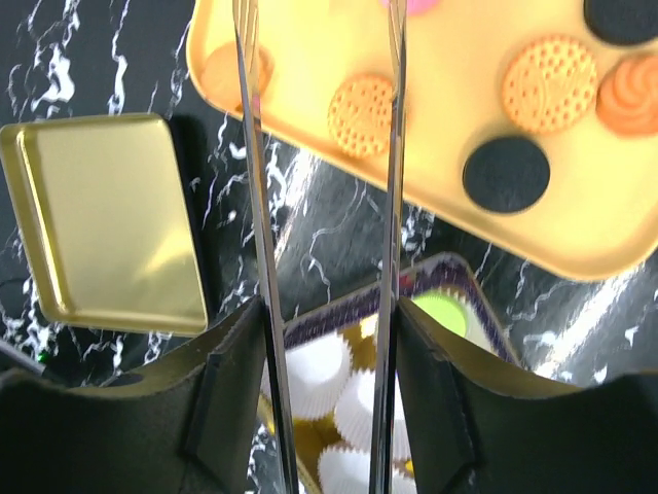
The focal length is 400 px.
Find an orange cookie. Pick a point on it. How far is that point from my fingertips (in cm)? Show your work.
Where the fingertips would meet: at (328, 304), depth ≈ 14.9 cm
Orange cookie: at (549, 81), depth ≈ 21.1 cm
Ahead = object depth - fingertip depth = 21.1 - 14.9 = 6.2 cm
Right of the fingertips ≈ 11.6 cm
Down from the fingertips ≈ -10.9 cm
Distance = sqrt(ahead^2 + right^2 + down^2) = sqrt(6.2^2 + 11.6^2 + (-10.9)^2) = 17.1 cm
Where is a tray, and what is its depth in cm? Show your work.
Location: (95, 180)
Edges: (80, 119), (123, 329)
Span in pixels = sqrt((123 - 80)^2 + (329 - 119)^2) = 214 px
Physical span ≈ 18.0 cm
Depth = focal length * physical span / span in pixels = 400 * 18.0 / 214 = 33.6 cm
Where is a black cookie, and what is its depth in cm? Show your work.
Location: (506, 179)
Edges: (463, 174), (549, 174)
Span in pixels = 549 - 463 = 86 px
Physical span ≈ 4.6 cm
Depth = focal length * physical span / span in pixels = 400 * 4.6 / 86 = 21.4 cm
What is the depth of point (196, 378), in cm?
7.6
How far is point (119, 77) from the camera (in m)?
0.296
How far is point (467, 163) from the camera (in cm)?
23.4
